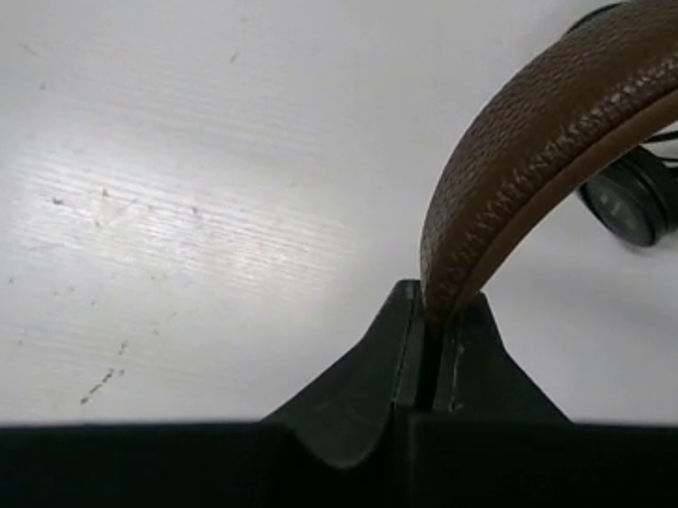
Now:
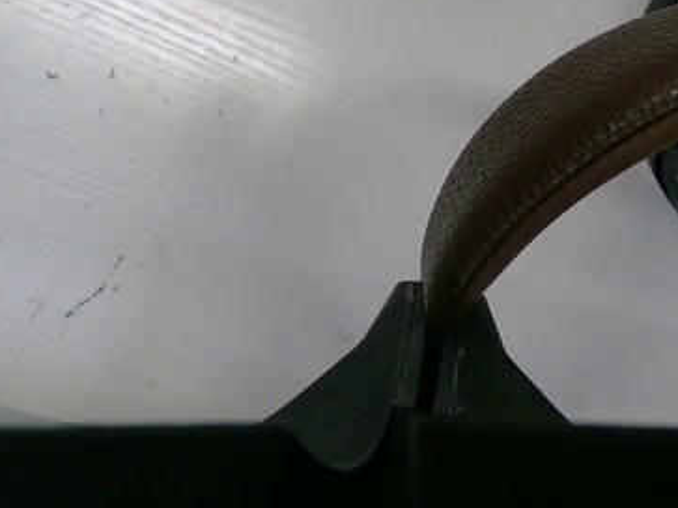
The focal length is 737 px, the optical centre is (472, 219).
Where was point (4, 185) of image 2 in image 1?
[24, 296]
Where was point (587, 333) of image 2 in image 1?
[558, 360]
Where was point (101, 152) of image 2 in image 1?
[101, 257]
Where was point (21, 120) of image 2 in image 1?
[35, 240]
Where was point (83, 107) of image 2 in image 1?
[83, 223]
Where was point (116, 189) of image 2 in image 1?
[115, 286]
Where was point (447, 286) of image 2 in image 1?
on the gripper
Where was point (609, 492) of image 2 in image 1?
on the gripper
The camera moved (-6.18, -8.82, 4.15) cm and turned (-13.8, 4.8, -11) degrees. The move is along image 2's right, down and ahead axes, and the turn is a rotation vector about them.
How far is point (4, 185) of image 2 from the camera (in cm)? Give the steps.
Same point in image 1: (24, 296)
Lens distortion: small
Without the rotation = (24, 296) rotated by (13.8, -4.8, 11) degrees = (-64, 17)
Shift in y = 17 - 185 = -168 px
Pixels from centre = 17 - 219 = -202 px
Depth = (focal length * move down - pixels from centre * move ahead) / shift = (737 * (-8.82) - (-202) * 4.15) / (-168) = (-6500.34 - (-838.3)) / (-168) = -5662.04 / (-168) = 33.7 cm
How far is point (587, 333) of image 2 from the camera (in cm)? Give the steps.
Same point in image 1: (558, 360)
Lens distortion: small
Without the rotation = (558, 360) rotated by (13.8, -4.8, 11) degrees = (484, 189)
Shift in y = 189 - 333 = -144 px
Pixels from centre = 189 - 219 = -30 px
Depth = (focal length * move down - pixels from centre * move ahead) / shift = (737 * (-8.82) - (-30) * 4.15) / (-144) = (-6500.34 - (-124.5)) / (-144) = -6375.84 / (-144) = 44.3 cm
